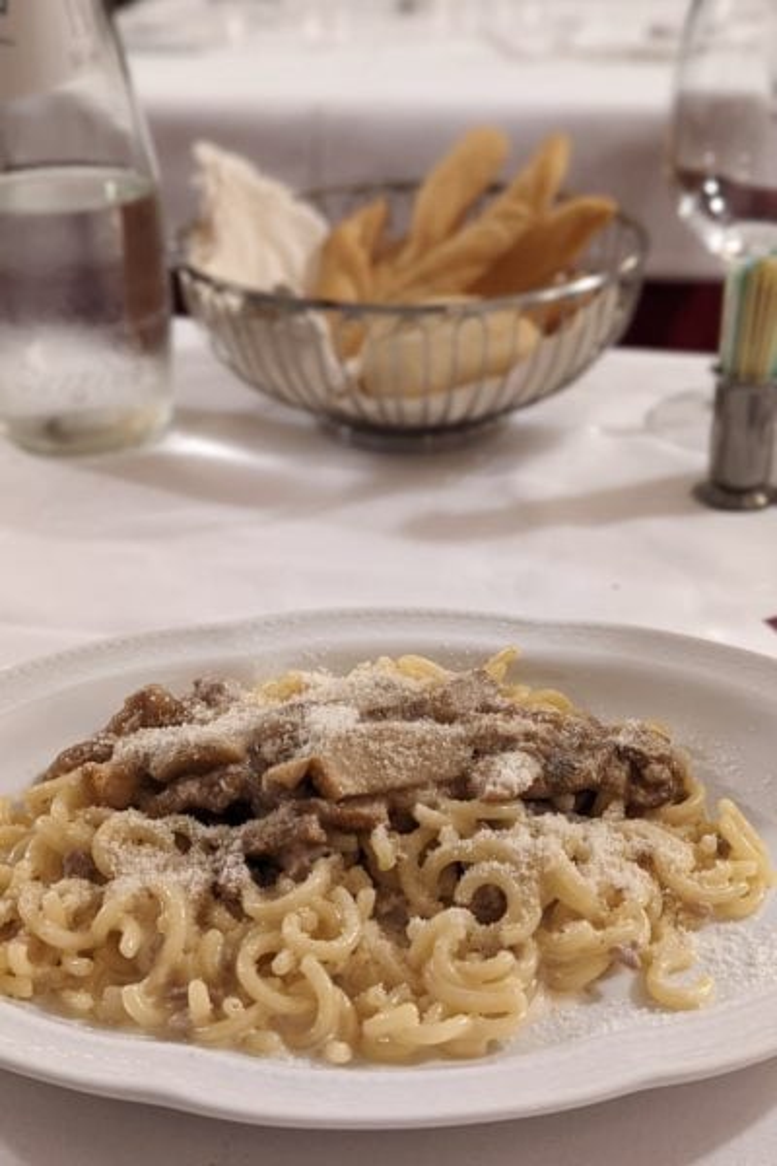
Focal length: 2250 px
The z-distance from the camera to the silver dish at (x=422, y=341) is 0.983 m.
